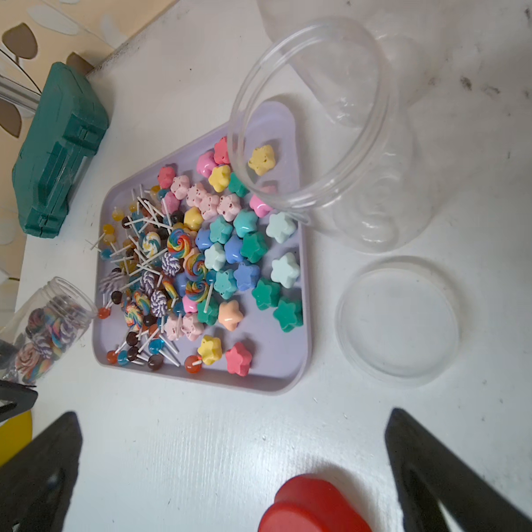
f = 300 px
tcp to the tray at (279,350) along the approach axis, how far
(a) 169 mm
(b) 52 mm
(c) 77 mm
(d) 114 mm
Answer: d
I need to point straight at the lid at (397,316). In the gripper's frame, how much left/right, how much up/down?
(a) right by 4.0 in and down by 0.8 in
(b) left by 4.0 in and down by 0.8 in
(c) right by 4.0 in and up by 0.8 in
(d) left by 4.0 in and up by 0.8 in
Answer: a
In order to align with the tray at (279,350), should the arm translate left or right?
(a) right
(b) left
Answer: a
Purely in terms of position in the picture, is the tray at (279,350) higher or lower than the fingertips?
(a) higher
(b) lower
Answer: a
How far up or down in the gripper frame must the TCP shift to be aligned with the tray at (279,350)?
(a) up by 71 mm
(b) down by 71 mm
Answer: b
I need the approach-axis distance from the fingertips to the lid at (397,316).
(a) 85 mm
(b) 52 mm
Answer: a
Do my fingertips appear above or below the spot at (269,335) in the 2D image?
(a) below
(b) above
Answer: a
